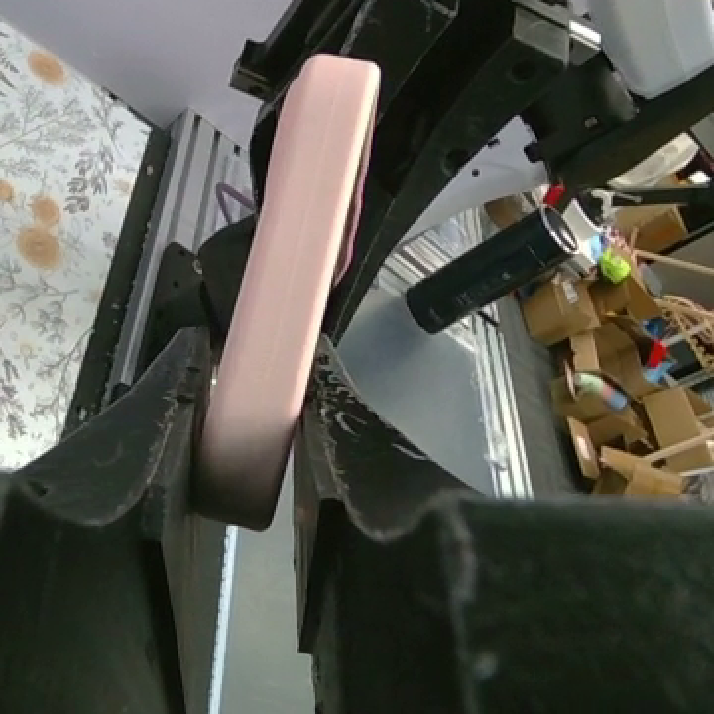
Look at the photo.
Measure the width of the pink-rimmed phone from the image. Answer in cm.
1.2 cm
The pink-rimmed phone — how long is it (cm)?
6.9 cm
